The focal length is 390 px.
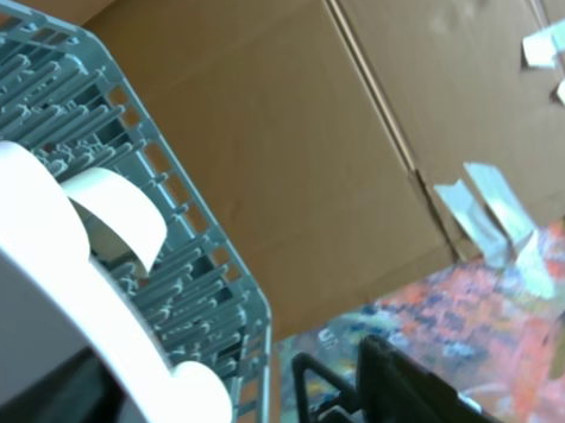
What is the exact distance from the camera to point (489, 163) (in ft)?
2.556

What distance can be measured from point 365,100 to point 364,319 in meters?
0.464

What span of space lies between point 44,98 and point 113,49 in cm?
31.9

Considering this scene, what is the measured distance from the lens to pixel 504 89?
2.452 ft

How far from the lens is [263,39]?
0.731m

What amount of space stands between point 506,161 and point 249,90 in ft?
1.677

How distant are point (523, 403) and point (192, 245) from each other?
2.719 ft

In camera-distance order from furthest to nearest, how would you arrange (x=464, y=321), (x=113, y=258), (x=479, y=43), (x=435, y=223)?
(x=464, y=321) > (x=435, y=223) > (x=479, y=43) > (x=113, y=258)

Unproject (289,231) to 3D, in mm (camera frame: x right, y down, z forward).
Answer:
(13, 41, 820)

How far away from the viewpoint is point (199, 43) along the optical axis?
2.404 ft

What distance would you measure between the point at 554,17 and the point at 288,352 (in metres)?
0.825

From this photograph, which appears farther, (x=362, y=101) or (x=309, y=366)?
(x=362, y=101)

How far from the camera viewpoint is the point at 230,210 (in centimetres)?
81.2

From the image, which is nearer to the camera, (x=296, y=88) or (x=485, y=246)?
(x=296, y=88)

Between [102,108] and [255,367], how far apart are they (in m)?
0.415

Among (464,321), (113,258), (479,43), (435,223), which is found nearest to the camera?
(113,258)

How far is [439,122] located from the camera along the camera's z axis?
763 millimetres

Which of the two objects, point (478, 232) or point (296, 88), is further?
point (478, 232)

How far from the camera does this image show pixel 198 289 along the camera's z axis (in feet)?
1.783

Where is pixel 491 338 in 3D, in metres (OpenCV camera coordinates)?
(0.452, 0.276, 0.878)

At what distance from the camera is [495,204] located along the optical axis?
79.8 centimetres

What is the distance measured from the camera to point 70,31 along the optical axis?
1.483 feet

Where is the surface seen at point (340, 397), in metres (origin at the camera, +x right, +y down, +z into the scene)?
(0.051, 0.165, 0.347)
